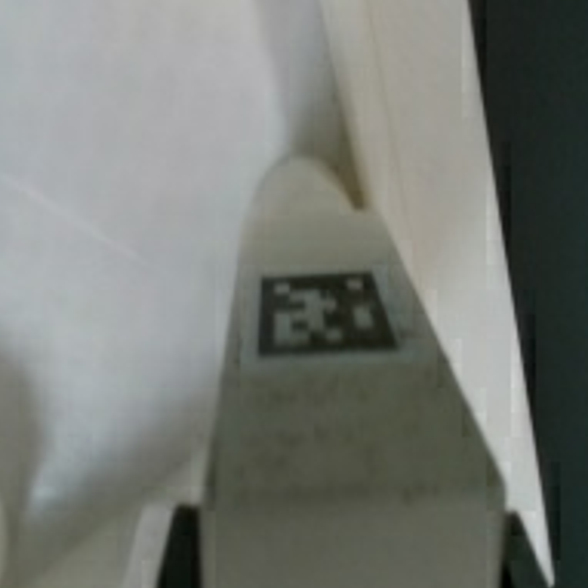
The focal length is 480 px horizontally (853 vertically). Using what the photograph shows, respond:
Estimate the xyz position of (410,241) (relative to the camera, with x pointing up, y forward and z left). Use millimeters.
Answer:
(7, 113, -27)

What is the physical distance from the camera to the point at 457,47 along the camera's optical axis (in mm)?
105

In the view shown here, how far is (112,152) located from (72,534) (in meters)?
0.069

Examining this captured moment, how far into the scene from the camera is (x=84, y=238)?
13.2 cm

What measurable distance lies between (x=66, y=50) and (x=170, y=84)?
0.085ft

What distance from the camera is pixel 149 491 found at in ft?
0.490

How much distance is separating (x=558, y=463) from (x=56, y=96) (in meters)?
0.166

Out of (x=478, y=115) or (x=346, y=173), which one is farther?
(x=346, y=173)

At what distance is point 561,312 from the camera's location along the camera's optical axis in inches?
6.01

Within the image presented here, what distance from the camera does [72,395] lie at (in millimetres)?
141

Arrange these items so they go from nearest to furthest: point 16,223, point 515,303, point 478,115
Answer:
point 478,115 → point 16,223 → point 515,303

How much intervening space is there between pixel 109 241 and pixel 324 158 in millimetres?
60

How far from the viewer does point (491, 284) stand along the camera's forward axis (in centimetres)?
11.7

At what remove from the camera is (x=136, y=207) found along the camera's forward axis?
0.132 m

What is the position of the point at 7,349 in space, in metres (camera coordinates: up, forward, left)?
(-0.009, 0.136, 0.080)

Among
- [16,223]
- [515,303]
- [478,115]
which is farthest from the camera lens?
[515,303]

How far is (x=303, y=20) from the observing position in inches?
4.94

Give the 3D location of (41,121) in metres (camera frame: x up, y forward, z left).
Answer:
(0.025, 0.126, 0.065)

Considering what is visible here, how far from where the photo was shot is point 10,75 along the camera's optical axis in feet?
0.403

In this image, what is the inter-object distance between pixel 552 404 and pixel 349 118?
93 millimetres

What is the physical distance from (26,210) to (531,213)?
14.3cm

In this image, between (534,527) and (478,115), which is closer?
(478,115)

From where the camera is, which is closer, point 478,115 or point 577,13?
point 478,115
